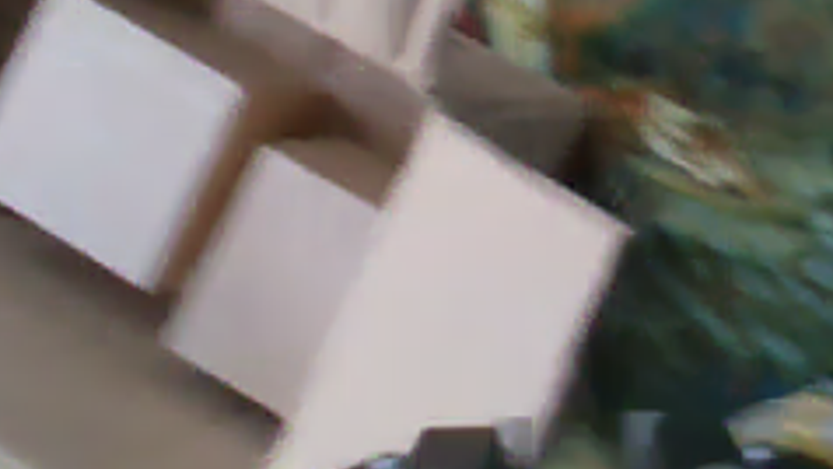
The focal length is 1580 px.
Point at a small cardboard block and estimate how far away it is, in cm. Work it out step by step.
Position in the image: (134, 110)
Opposite edges: (16, 57), (231, 188)
Apparent size = √((231 - 16)² + (188 - 57)²) = 252 px
Actual size ≈ 6.6 cm
Depth = focal length · actual size / apparent size = 1580 · 6.6 / 252 = 41.4 cm
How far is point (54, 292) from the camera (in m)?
0.409
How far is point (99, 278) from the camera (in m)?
0.430
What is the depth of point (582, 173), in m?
0.448
